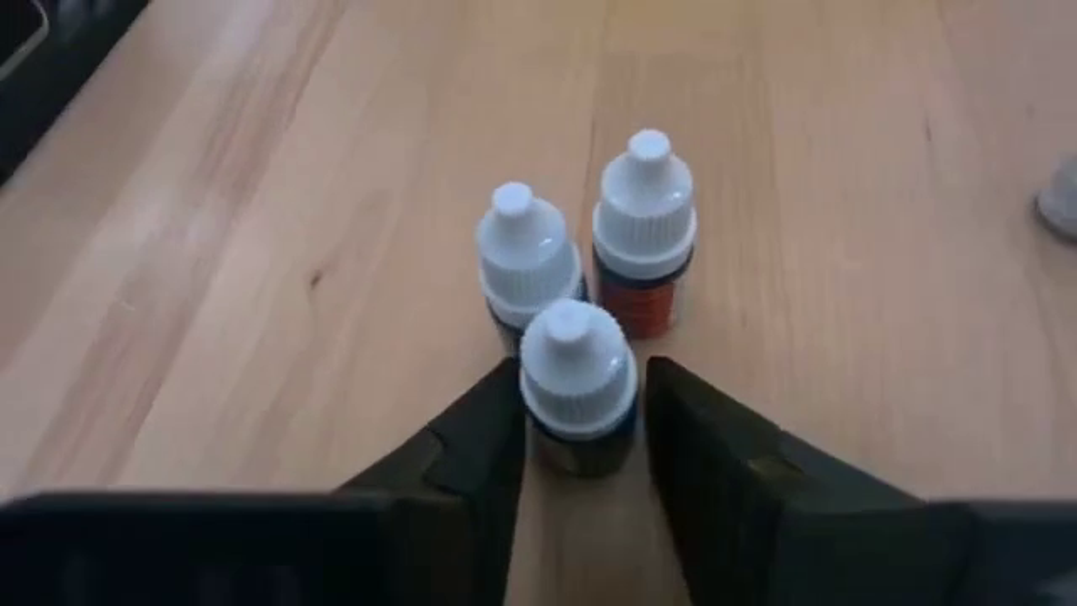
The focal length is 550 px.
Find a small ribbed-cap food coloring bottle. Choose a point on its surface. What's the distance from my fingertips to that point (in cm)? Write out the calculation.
Where the fingertips would meet: at (590, 392), depth ≈ 10.9 cm
Small ribbed-cap food coloring bottle: at (645, 209), depth ≈ 8.1 cm
Ahead = object depth - fingertip depth = 8.1 - 10.9 = -2.8 cm
Right of the fingertips ≈ 0.6 cm
Down from the fingertips ≈ -3.2 cm
Total distance = √(ahead² + right² + down²) = √((-2.8)² + 0.6² + (-3.2)²) = 4.3 cm
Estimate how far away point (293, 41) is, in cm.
18.0
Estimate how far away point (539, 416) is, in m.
0.076
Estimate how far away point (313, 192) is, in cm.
14.3
